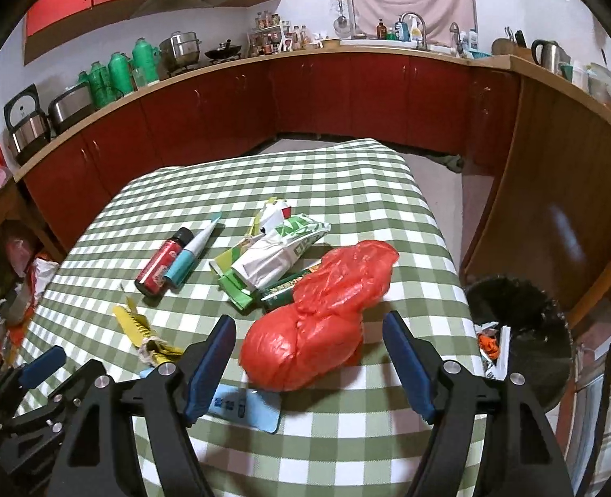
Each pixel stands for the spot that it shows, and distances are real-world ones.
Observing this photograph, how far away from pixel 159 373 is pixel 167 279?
0.127 m

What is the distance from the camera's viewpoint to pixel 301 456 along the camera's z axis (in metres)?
0.094

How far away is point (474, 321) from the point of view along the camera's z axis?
303 mm

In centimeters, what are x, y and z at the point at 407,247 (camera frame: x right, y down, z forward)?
(8.1, -0.1, 18.7)

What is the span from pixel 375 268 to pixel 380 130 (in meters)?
1.758

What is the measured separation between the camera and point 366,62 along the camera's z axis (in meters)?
1.247

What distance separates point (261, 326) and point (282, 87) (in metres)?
2.003

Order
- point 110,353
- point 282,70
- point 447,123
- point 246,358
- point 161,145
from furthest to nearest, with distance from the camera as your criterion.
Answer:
point 282,70 > point 447,123 > point 161,145 > point 110,353 > point 246,358

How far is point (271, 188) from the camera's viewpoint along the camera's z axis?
28.0cm

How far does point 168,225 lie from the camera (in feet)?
0.841

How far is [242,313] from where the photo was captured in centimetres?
16.3

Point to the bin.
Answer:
(523, 339)

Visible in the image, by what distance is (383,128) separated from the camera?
5.091ft

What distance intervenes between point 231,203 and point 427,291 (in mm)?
217

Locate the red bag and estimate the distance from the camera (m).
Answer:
(305, 343), 0.100 m

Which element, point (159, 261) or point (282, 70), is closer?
point (159, 261)

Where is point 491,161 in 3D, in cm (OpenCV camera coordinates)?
(57.4, -27.6, 57.3)

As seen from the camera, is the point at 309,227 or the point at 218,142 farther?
the point at 218,142

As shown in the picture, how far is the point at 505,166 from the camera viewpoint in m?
0.453
